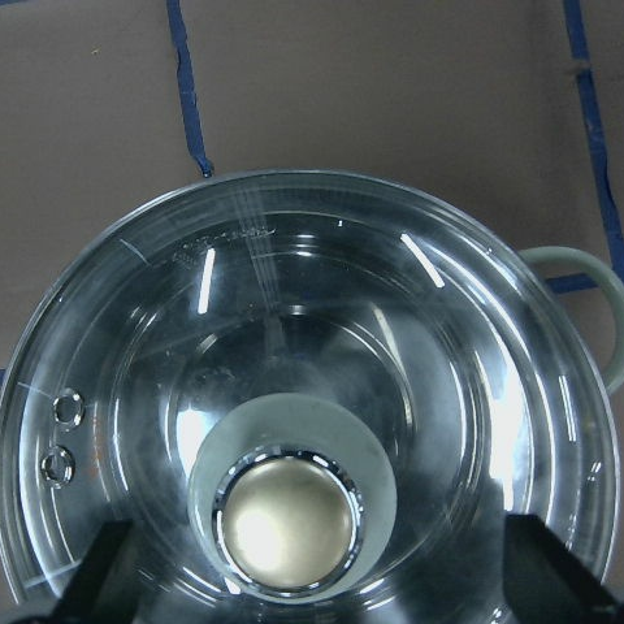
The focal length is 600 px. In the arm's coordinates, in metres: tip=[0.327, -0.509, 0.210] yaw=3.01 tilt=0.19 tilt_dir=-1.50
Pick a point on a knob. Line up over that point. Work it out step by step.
Knob: pixel (286, 521)
Spot straight below the gripper: (313, 517)
Gap right in the picture: about -0.008 m
Gap up in the picture: about -0.001 m
Picture right, in the arm's axes = (cos(yaw), sin(yaw)) = (cos(3.01), sin(3.01)) = (-0.991, 0.131)
Picture up, in the arm's axes = (-sin(yaw), cos(yaw)) = (-0.131, -0.991)
Move = gap right * picture right + gap up * picture up = -0.008 * (-0.991, 0.131) + (-0.001) * (-0.131, -0.991) = (0.008, 0.000) m
Goal = tip + move = (0.327, -0.509) + (0.008, 0.000) = (0.335, -0.509) m
Distance to move = sqrt(0.008^2 + 0.000^2) = 0.008 m
Lined up before moving (within 0.02 m)? 0.008 < 0.02, so yes
